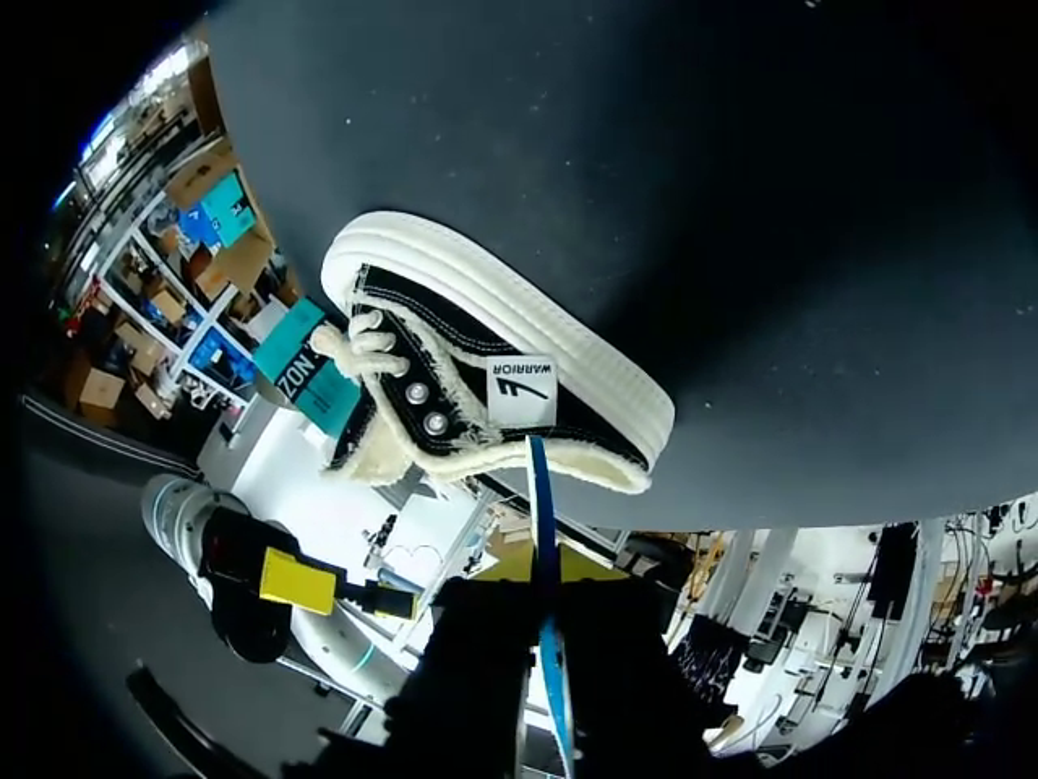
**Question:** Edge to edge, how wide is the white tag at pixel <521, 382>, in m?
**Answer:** 0.032 m

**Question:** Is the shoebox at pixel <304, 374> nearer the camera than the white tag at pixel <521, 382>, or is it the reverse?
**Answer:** the white tag

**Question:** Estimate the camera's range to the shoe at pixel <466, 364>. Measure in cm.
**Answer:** 15.7 cm

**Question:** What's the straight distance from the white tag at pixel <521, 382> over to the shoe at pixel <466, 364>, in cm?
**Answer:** 2.8 cm

